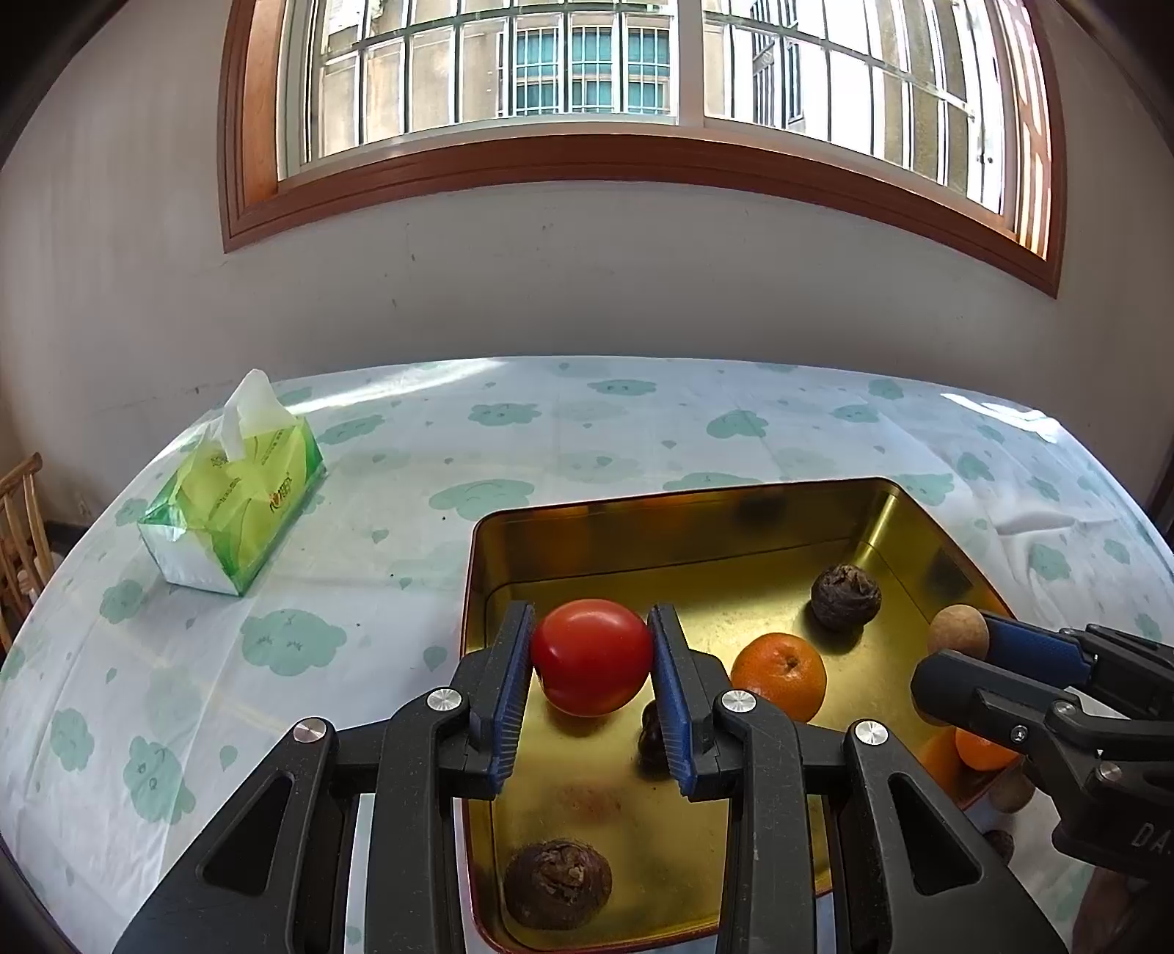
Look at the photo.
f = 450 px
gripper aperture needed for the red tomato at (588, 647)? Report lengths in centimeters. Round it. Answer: About 3 centimeters.
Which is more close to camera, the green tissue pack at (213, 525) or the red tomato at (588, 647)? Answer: It's the red tomato.
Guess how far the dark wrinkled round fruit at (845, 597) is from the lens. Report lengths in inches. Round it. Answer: 7 inches from the camera.
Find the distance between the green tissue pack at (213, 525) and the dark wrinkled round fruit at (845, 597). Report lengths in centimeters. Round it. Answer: My estimate is 34 centimeters.
